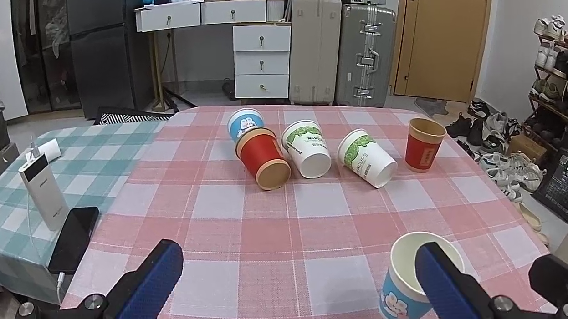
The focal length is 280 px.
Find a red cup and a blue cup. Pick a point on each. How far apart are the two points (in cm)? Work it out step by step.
Red cup: pixel (256, 148), depth: about 42.9 cm
Blue cup: pixel (246, 118), depth: about 50.1 cm
Offset across the image: about 6.5 cm
Depth offset = 50.1 - 42.9 = 7.2 cm
Total distance = sqrt(offset across the image^2 + depth offset^2) = sqrt(6.5^2 + 7.2^2) = 9.7 cm
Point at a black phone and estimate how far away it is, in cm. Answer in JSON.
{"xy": [74, 238], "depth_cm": 39.1}
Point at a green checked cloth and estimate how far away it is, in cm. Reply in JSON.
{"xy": [96, 162], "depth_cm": 62.5}
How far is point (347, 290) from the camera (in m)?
0.29
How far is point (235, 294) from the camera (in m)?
0.28
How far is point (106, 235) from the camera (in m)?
0.32
